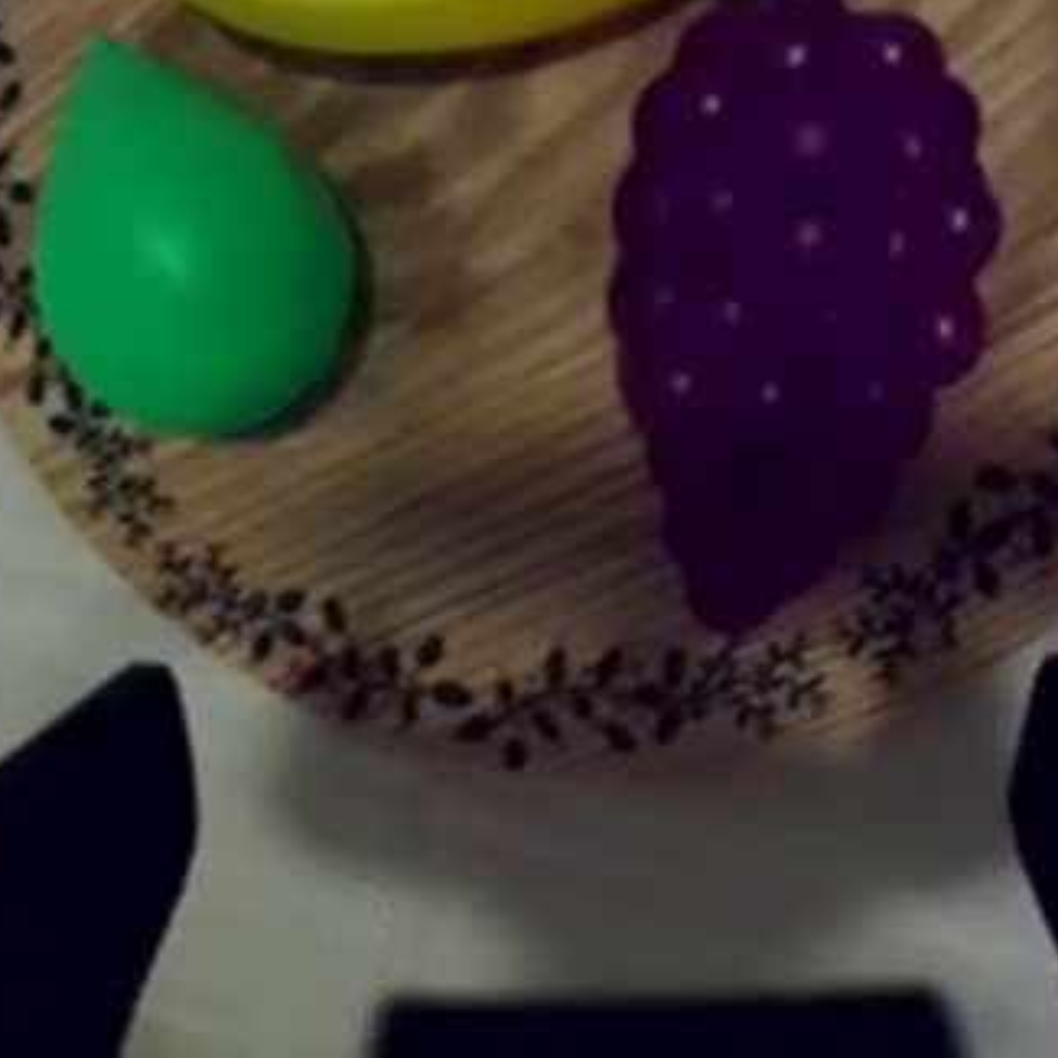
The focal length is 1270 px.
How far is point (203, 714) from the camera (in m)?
0.305
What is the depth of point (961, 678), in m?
0.251
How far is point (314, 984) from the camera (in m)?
0.312
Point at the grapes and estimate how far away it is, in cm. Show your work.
Pixel: (802, 275)
Edge pixels: (615, 230), (975, 288)
Size in pixels = √((975 - 615)² + (288 - 230)²) = 365 px
Real size ≈ 6.4 cm
Distance from the camera = focal length × real size / size in pixels = 1270 × 6.4 / 365 = 22.3 cm
